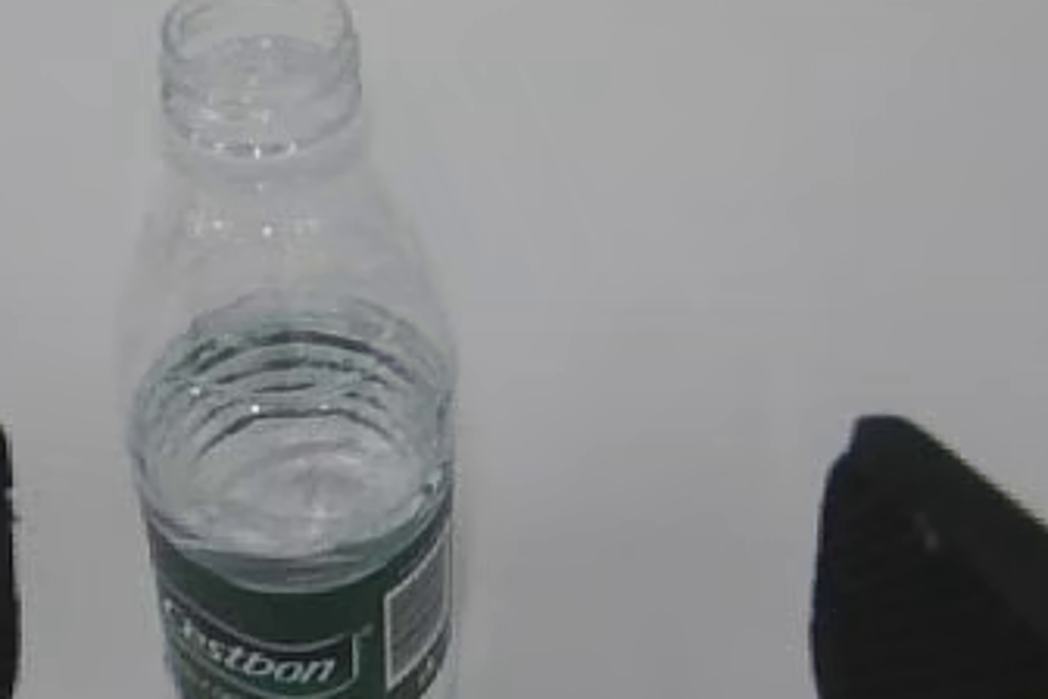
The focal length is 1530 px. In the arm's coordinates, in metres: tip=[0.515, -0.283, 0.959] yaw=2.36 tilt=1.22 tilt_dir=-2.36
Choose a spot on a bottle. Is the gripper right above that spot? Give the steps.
Bottle: at (294, 425)
Going straight down, the gripper lands: below the picture
Gap right in the picture ~ -0.012 m
Gap up in the picture ~ 0.078 m
Picture right, in the arm's axes = (cos(yaw), sin(yaw)) = (cos(2.36), sin(2.36)) = (-0.710, 0.704)
Picture up, in the arm's axes = (-sin(yaw), cos(yaw)) = (-0.704, -0.710)
Move = gap right * picture right + gap up * picture up = -0.012 * (-0.710, 0.704) + 0.078 * (-0.704, -0.710) = (-0.046, -0.064) m
Target = tip + move = (0.515, -0.283) + (-0.046, -0.064) = (0.469, -0.347) m
Length of the move = sqrt((-0.046)**2 + (-0.064)**2) = 0.079 m
Lined up (within 0.02 m)? 0.079 >= 0.02, so no
